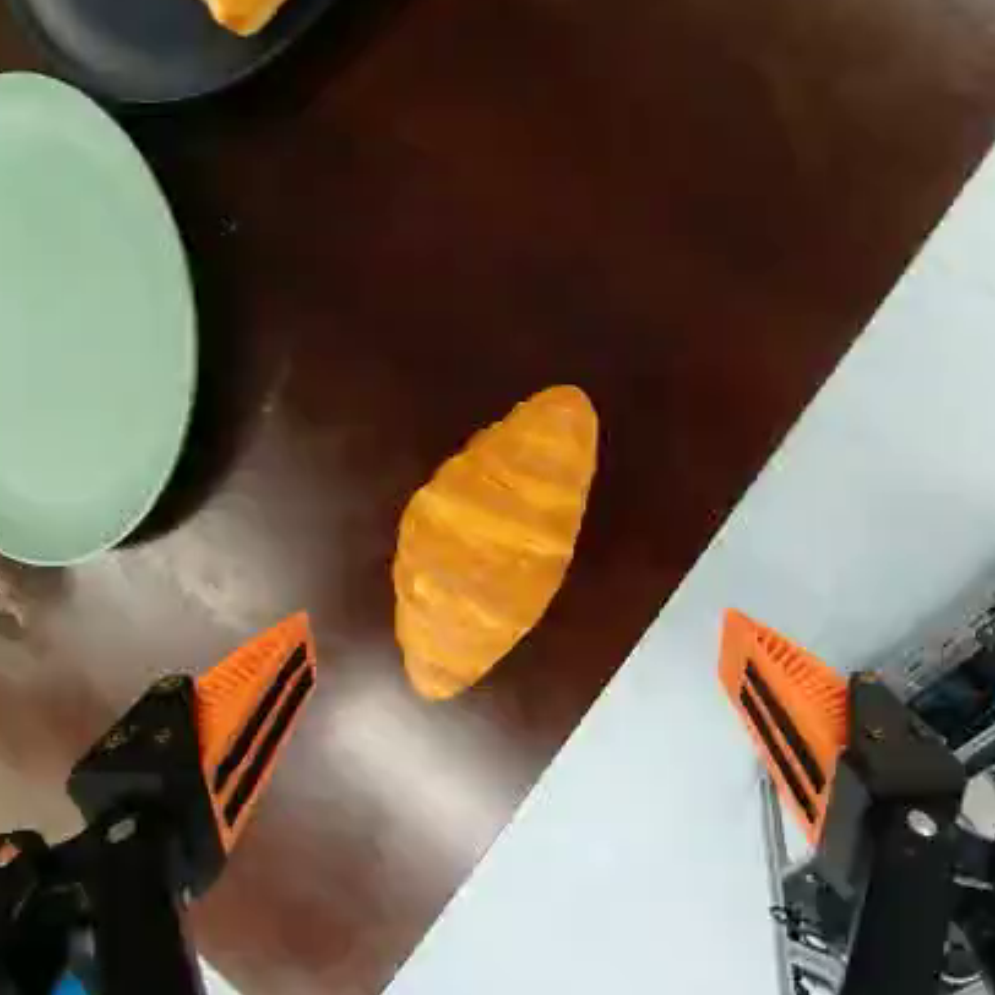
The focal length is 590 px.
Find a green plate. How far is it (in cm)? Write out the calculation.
Position in the image: (37, 329)
Opposite edges: (36, 77), (36, 562)
Span in pixels = 562 - 77 = 485 px
Physical span ≈ 25.4 cm
Distance = focal length · physical span / span in pixels = 590 · 25.4 / 485 = 30.9 cm
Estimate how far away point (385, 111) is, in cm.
24.4
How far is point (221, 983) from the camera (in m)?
1.507
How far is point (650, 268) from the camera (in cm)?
22.0
